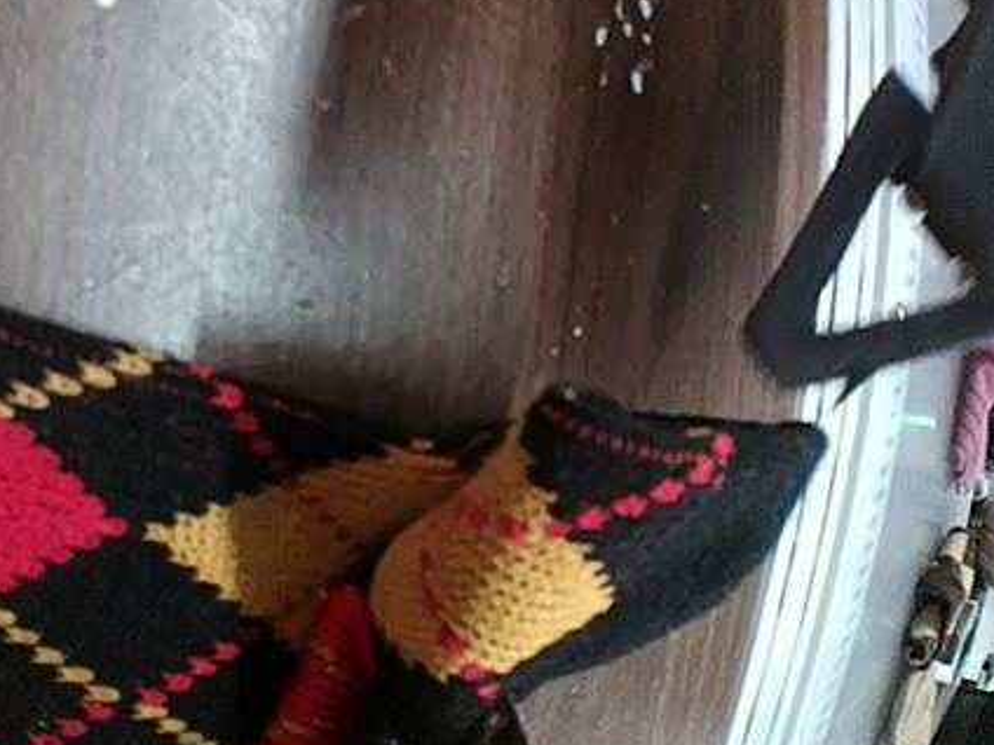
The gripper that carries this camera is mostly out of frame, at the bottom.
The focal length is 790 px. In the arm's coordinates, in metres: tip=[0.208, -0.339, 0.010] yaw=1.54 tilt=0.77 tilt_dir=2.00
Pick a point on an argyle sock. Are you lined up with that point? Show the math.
Argyle sock: at (10, 577)
Spot straight below the gripper: (366, 671)
Gap right in the picture ≈ -0.047 m
Gap up in the picture ≈ 0.031 m
Picture right, in the arm's axes = (cos(yaw), sin(yaw)) = (cos(1.54), sin(1.54)) = (0.031, 1.000)
Picture up, in the arm's axes = (-sin(yaw), cos(yaw)) = (-1.000, 0.031)
Move = gap right * picture right + gap up * picture up = -0.047 * (0.031, 1.000) + 0.031 * (-1.000, 0.031) = (-0.032, -0.046) m
New position = tip + move = (0.208, -0.339) + (-0.032, -0.046) = (0.176, -0.385) m
Length of the move = sqrt((-0.032)^2 + (-0.046)^2) = 0.056 m
Lined up (within 0.02 m)? 0.056 >= 0.02, so no
